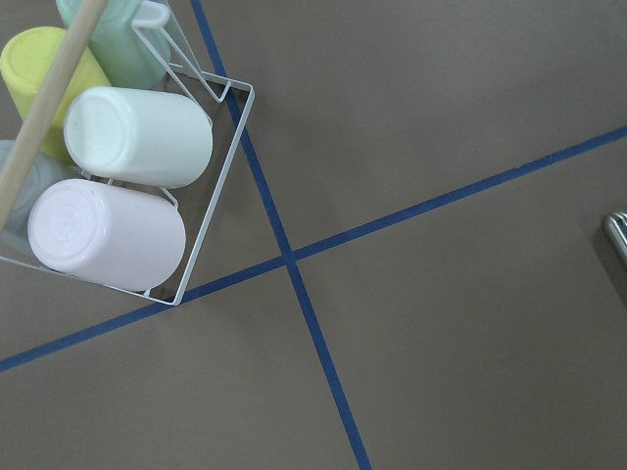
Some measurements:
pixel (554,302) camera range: 40.5 cm
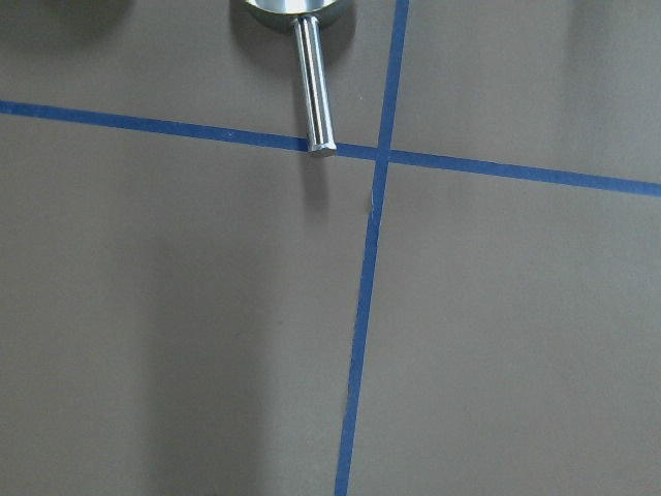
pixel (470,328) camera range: 36.9 cm
